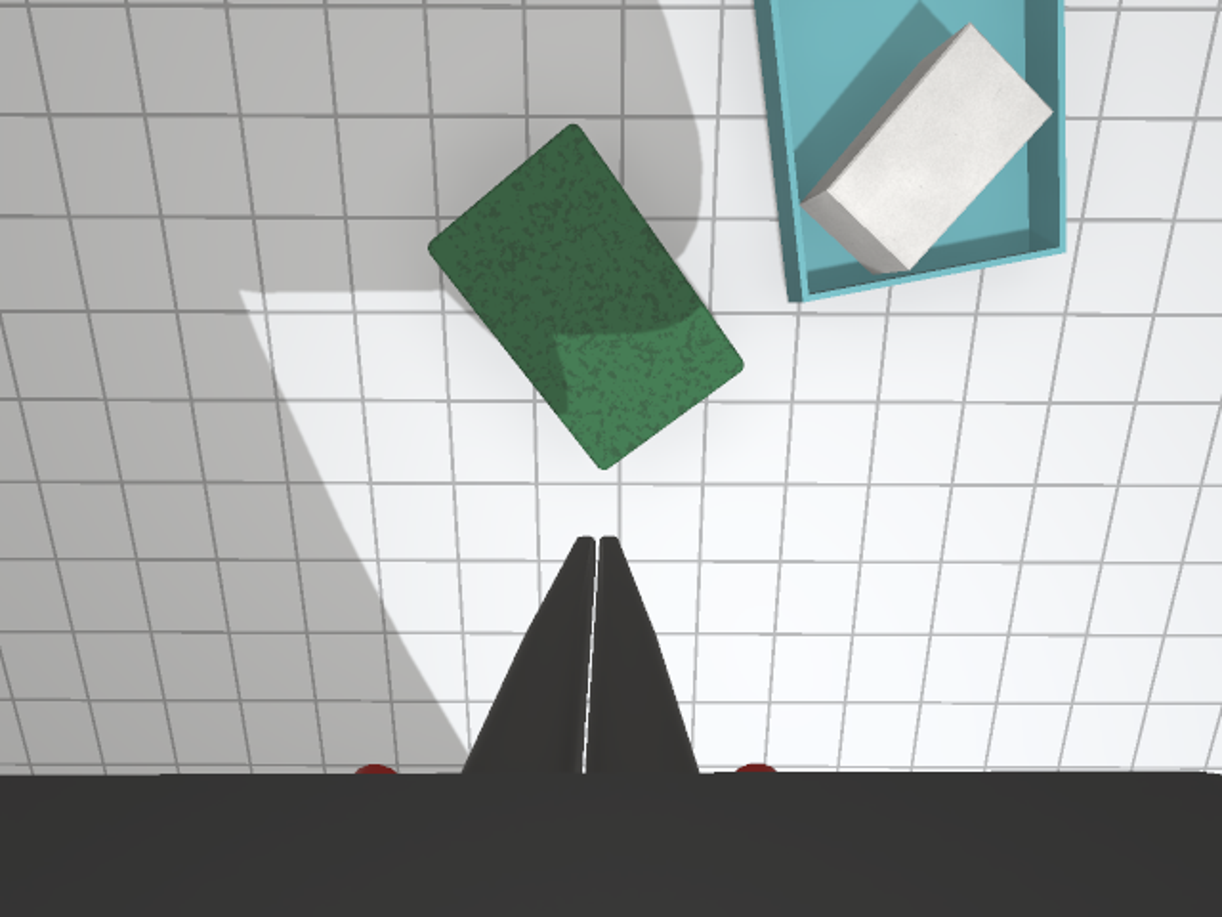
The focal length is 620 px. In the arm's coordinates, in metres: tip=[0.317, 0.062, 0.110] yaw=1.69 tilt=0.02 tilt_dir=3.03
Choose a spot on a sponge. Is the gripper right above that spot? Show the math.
Sponge: at (587, 298)
Going straight down, the gripper lands at: (602, 459)
Error right in the image ≈ -0.004 m
Error up in the image ≈ 0.062 m
Image right, in the arm's axes = (cos(yaw), sin(yaw)) = (cos(1.69), sin(1.69)) = (-0.119, 0.993)
Image up, in the arm's axes = (-sin(yaw), cos(yaw)) = (-0.993, -0.119)
Move = error right * image right + error up * image up = -0.004 * (-0.119, 0.993) + 0.062 * (-0.993, -0.119) = (-0.061, -0.011) m
Goal = tip + move = (0.317, 0.062) + (-0.061, -0.011) = (0.256, 0.051) m
Distance to move = sqrt((-0.061)^2 + (-0.011)^2) = 0.062 m
Lined up (within 0.02 m)? 0.062 >= 0.02, so no
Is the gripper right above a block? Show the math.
Block: at (927, 153)
Going straight down, the gripper lands at: (602, 459)
Error right in the image ≈ 0.101 m
Error up in the image ≈ 0.104 m
Image right, in the arm's axes = (cos(yaw), sin(yaw)) = (cos(1.69), sin(1.69)) = (-0.119, 0.993)
Image up, in the arm's axes = (-sin(yaw), cos(yaw)) = (-0.993, -0.119)
Move = error right * image right + error up * image up = 0.101 * (-0.119, 0.993) + 0.104 * (-0.993, -0.119) = (-0.115, 0.088) m
Goal = tip + move = (0.317, 0.062) + (-0.115, 0.088) = (0.202, 0.150) m
Distance to move = sqrt((-0.115)^2 + 0.088^2) = 0.145 m
Lined up (within 0.02 m)? 0.145 >= 0.02, so no
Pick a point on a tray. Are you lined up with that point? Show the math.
Tray: at (854, 85)
Going straight down, the gripper lands at: (602, 459)
Error right in the image ≈ 0.088 m
Error up in the image ≈ 0.132 m
Image right, in the arm's axes = (cos(yaw), sin(yaw)) = (cos(1.69), sin(1.69)) = (-0.119, 0.993)
Image up, in the arm's axes = (-sin(yaw), cos(yaw)) = (-0.993, -0.119)
Move = error right * image right + error up * image up = 0.088 * (-0.119, 0.993) + 0.132 * (-0.993, -0.119) = (-0.142, 0.072) m
Goal = tip + move = (0.317, 0.062) + (-0.142, 0.072) = (0.175, 0.134) m
Distance to move = sqrt((-0.142)^2 + 0.072^2) = 0.159 m
Lined up (within 0.02 m)? 0.159 >= 0.02, so no
